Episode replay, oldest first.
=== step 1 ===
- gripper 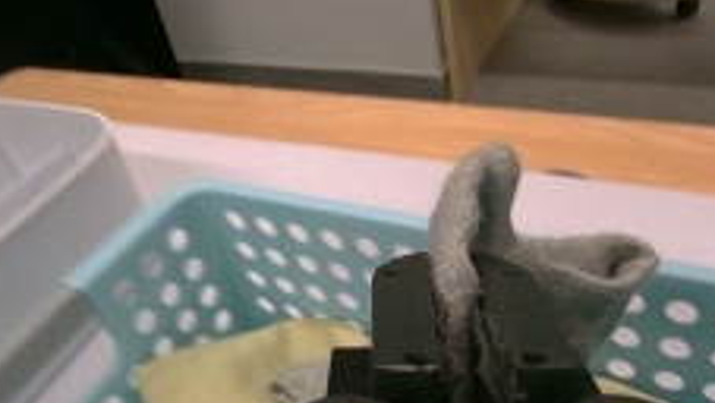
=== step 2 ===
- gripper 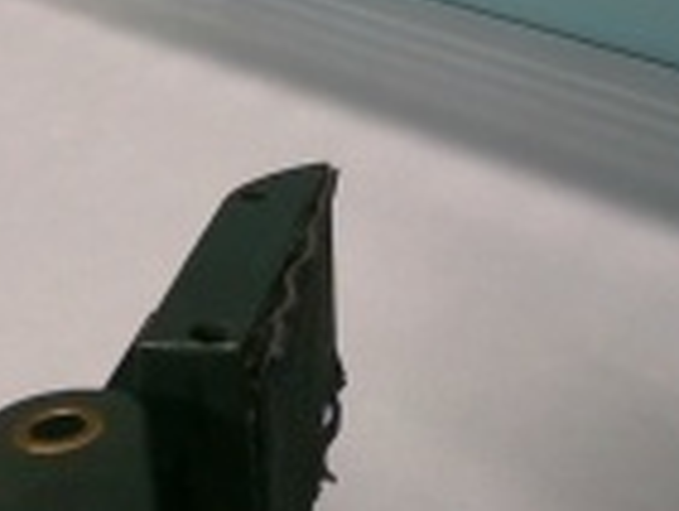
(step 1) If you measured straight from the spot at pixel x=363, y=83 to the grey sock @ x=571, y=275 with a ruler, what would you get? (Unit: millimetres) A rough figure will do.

1560 millimetres.

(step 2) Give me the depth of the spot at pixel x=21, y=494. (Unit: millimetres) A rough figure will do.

64 millimetres.

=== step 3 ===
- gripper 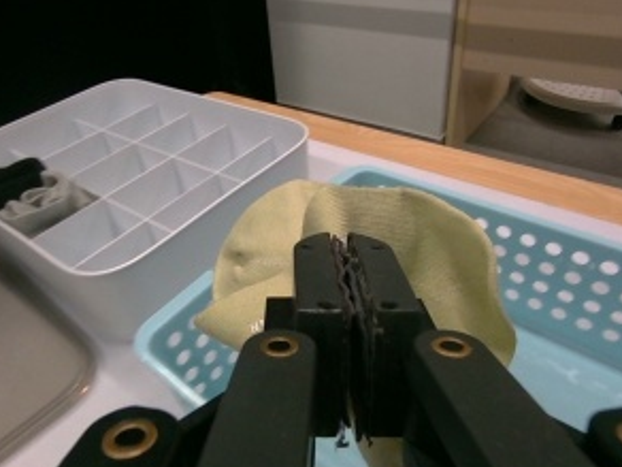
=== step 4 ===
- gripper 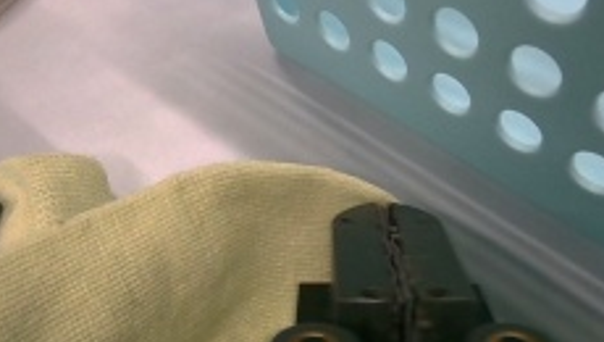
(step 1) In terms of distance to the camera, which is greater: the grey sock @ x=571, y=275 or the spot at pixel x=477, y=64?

The spot at pixel x=477, y=64.

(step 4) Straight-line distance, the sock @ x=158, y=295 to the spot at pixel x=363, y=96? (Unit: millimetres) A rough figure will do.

73 millimetres.

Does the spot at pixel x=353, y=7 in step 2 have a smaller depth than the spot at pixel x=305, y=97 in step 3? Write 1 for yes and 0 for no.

1

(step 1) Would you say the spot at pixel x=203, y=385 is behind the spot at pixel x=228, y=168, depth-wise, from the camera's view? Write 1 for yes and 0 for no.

0

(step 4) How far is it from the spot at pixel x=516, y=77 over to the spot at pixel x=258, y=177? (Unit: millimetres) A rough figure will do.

45 millimetres.

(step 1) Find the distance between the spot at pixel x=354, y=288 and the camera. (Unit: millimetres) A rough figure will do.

260 millimetres.

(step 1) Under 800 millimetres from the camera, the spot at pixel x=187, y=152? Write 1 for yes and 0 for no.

1

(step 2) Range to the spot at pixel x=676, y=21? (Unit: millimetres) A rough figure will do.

146 millimetres.

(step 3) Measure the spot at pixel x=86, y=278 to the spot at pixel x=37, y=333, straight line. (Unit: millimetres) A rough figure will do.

109 millimetres.

